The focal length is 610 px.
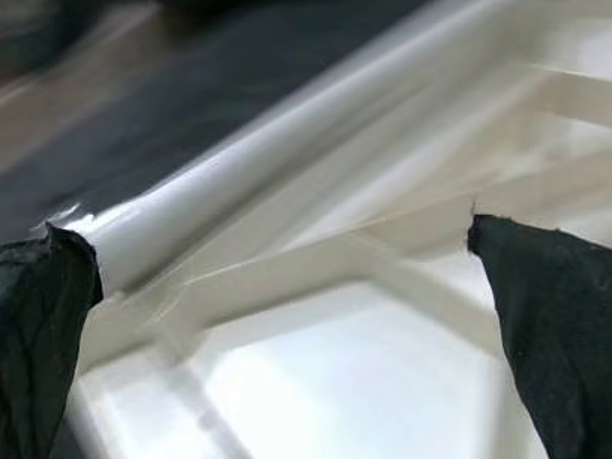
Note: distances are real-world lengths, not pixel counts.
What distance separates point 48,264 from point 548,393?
70 millimetres

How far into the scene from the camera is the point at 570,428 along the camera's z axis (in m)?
0.081

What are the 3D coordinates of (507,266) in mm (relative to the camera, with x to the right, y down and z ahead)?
(31, 6, 99)

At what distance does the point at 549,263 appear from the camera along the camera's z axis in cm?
8.6

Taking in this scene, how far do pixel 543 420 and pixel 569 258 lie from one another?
2.3 cm

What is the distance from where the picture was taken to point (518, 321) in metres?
0.096

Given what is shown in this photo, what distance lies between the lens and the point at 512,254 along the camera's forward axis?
97 millimetres

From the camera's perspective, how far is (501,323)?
0.341 feet

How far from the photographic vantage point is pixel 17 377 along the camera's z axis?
2.78 inches

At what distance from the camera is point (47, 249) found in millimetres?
85

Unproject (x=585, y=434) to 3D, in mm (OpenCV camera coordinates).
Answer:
(33, 25, 78)

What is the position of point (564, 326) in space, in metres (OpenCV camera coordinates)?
(0.033, 0.012, 0.082)

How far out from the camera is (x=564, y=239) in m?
0.090

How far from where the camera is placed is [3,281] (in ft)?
0.247
